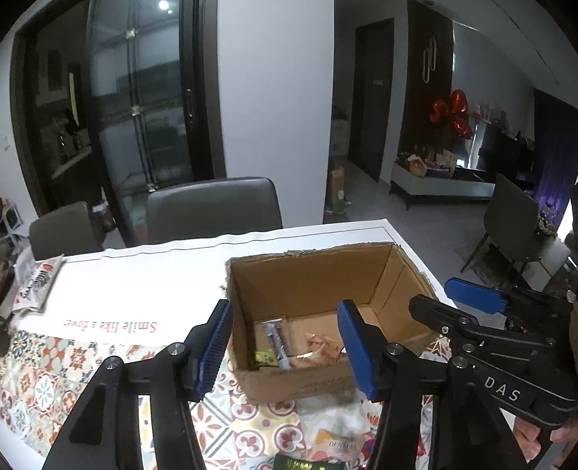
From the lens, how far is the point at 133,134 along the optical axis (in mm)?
1054

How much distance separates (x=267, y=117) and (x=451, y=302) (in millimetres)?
1135

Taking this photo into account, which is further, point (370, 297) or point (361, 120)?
point (361, 120)

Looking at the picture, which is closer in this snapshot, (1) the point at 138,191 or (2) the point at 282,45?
(2) the point at 282,45

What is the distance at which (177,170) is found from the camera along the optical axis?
4.178ft

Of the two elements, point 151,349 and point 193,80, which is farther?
point 193,80

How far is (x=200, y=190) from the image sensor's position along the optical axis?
57.7 cm

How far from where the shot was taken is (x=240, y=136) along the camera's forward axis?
1139mm

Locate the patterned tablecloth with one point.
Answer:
[34, 370]

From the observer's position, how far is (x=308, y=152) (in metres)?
1.273

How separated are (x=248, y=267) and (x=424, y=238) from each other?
1957 millimetres

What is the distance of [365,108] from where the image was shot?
2675 millimetres

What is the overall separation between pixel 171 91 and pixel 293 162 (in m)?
0.824

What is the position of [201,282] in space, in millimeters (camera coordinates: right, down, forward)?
(-179, 95, 445)

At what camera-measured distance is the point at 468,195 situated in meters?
2.181

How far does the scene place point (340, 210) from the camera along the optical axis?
62.59 inches

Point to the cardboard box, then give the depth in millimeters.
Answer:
(315, 275), 315 millimeters

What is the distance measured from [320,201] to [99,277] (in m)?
1.289

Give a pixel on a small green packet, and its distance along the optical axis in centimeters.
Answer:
(264, 359), 29.5 centimeters

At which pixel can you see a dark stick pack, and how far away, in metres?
(276, 340), 0.315 metres

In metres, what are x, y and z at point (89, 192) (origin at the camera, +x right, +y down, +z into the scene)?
(-1.985, -0.453, 1.661)
